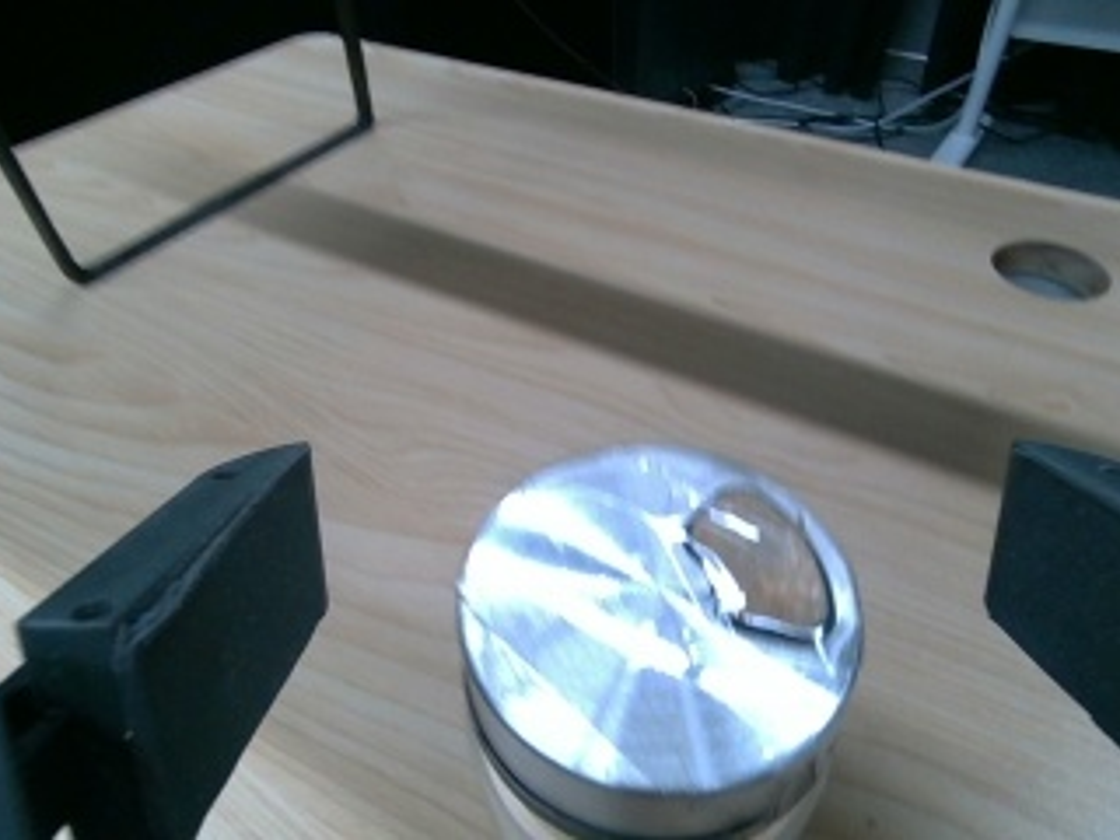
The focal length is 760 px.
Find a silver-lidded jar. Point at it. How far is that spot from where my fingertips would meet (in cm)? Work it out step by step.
Where the fingertips would meet: at (640, 464), depth: about 11.2 cm
Silver-lidded jar: at (656, 645), depth: about 9.4 cm
Forward = object depth - fingertip depth = 9.4 - 11.2 = -1.8 cm
Right of the fingertips: about 0.1 cm
Down from the fingertips: about 2.1 cm
Straight-line distance = sqrt(forward^2 + right^2 + down^2) = sqrt((-1.8)^2 + 0.1^2 + 2.1^2) = 2.8 cm
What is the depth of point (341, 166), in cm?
42.6
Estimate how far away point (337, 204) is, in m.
0.396
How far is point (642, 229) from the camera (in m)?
0.370
